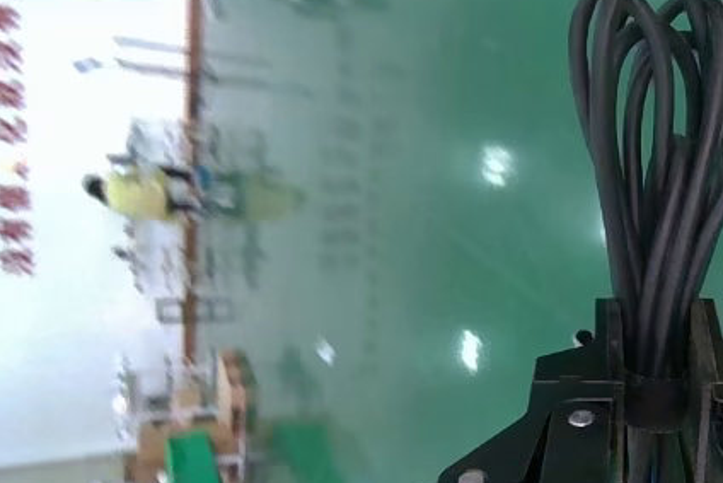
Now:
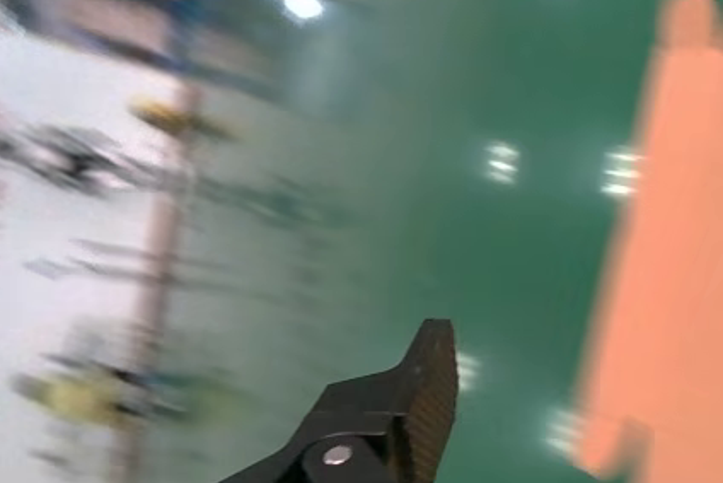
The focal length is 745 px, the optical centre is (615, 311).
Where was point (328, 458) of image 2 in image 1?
on the gripper
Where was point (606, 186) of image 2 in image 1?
out of view
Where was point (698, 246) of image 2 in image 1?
out of view
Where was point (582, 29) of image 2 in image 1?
out of view
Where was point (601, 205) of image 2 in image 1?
out of view
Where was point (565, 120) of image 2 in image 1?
out of view
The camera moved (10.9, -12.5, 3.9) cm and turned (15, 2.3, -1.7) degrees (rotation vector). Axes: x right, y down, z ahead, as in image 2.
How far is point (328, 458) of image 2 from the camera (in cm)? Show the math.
Match in image 1: it moves with the camera, so can't triangulate
Depth ~ 11.0 cm
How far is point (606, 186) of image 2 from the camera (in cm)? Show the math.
Match in image 1: out of view, so can't triangulate
Depth ~ 56.4 cm
